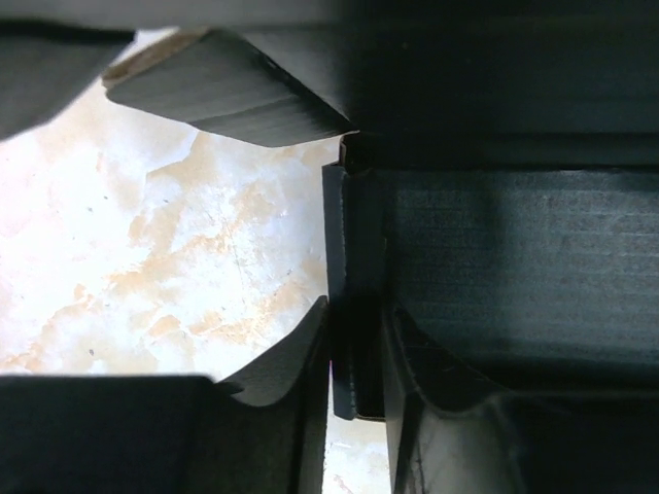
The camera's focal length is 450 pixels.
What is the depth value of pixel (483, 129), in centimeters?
Close to 12.0 cm.
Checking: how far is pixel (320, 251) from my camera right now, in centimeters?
Pixel (320, 251) sits about 15.4 cm away.
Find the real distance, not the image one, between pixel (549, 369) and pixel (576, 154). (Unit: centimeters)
Roughly 7.1 cm.
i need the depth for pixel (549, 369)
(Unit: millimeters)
Somewhere near 144 mm.
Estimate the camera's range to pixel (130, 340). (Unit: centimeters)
17.9 cm from the camera.
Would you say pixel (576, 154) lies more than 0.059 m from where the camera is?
yes
